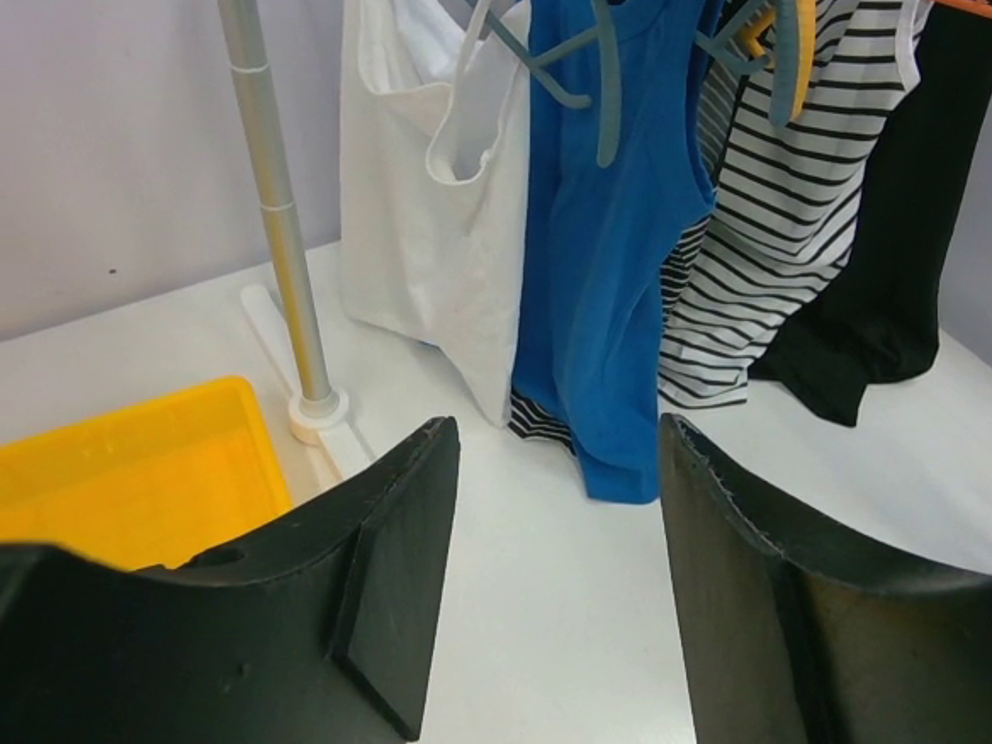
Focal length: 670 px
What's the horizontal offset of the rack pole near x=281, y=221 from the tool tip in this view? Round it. That's 19 centimeters left.
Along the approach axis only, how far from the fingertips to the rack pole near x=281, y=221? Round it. I'd say 27 centimeters.
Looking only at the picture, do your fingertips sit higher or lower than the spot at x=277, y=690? In the picture, the fingertips appear higher than the spot at x=277, y=690.
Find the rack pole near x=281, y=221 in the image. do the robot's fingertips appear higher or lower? The robot's fingertips are lower in the image.
